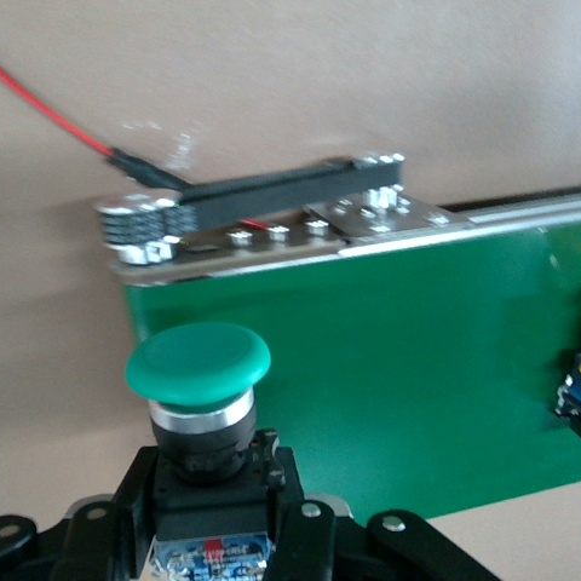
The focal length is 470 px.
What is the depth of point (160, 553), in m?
0.128
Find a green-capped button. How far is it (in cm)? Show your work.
Pixel: (197, 363)
Endpoints: (127, 382), (266, 347)
Size in pixels = sqrt((266 - 127)^2 + (382 - 347)^2) = 143 px
Real size ≈ 3.9 cm
Depth = focal length * real size / size in pixels = 470 * 3.9 / 143 = 12.8 cm
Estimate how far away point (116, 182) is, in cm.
21.1
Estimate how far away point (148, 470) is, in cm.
14.2
